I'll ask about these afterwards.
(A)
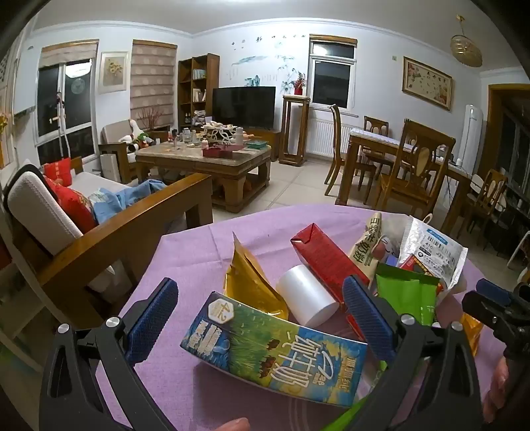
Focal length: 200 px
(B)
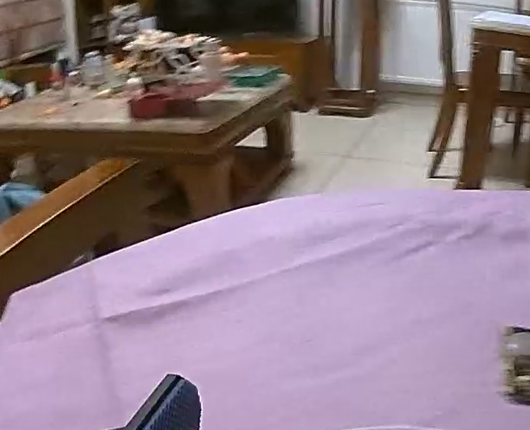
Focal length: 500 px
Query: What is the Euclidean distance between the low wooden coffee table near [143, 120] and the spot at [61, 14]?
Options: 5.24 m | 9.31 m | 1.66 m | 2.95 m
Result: 2.95 m
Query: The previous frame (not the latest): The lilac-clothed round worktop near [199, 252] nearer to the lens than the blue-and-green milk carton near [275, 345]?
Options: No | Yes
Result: No
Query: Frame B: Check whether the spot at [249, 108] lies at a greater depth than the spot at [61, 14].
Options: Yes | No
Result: No
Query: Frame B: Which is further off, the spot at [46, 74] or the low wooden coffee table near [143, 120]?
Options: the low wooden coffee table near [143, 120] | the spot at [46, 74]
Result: the spot at [46, 74]
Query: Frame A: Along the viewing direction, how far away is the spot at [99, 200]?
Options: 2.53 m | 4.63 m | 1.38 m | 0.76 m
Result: 0.76 m
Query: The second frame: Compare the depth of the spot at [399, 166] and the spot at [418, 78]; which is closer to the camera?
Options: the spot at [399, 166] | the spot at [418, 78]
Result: the spot at [399, 166]
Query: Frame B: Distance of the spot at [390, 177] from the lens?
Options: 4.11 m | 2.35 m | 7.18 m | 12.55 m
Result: 2.35 m
